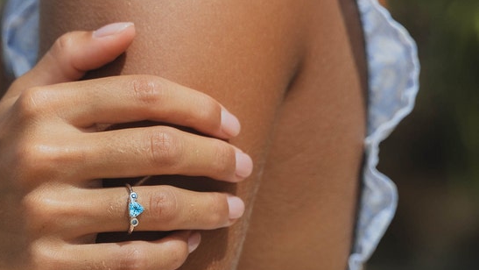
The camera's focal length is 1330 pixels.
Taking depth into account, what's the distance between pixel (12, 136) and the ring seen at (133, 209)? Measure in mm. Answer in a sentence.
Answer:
Measured point to point, pixel (12, 136) and the ring seen at (133, 209) are 56 mm apart.
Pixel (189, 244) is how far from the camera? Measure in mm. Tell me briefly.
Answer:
The scene depth at pixel (189, 244) is 514 mm.
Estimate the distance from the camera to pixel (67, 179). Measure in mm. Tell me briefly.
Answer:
The range from the camera to pixel (67, 179) is 501 mm.
